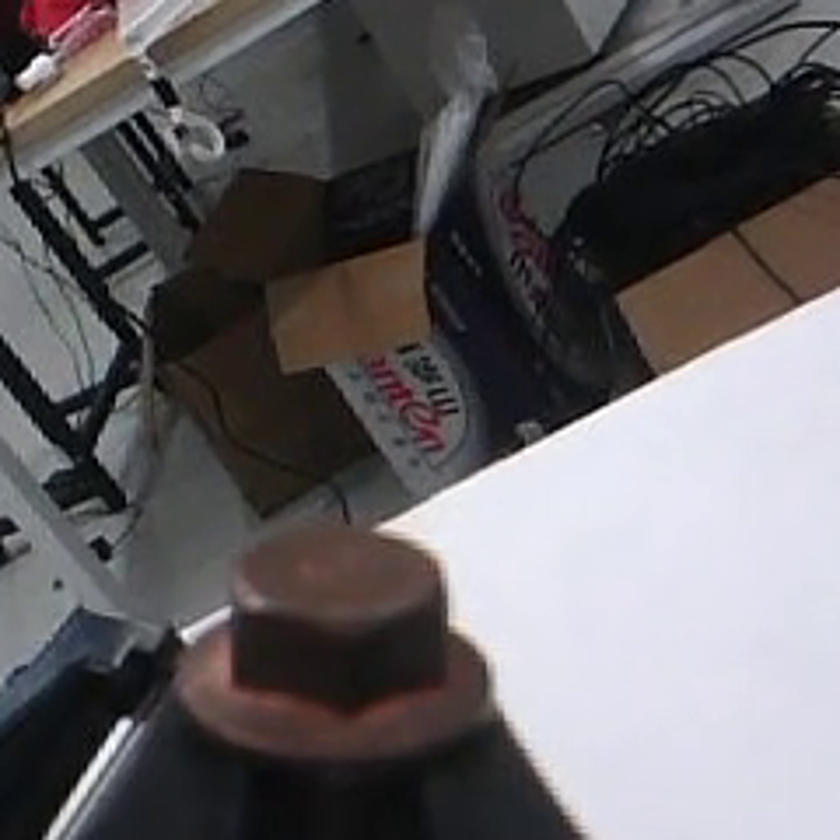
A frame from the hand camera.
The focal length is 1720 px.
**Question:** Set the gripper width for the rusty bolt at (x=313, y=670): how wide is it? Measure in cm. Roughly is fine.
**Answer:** 2cm or so.

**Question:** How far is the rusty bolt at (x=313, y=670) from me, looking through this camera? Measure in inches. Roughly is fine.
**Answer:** That's 4in.

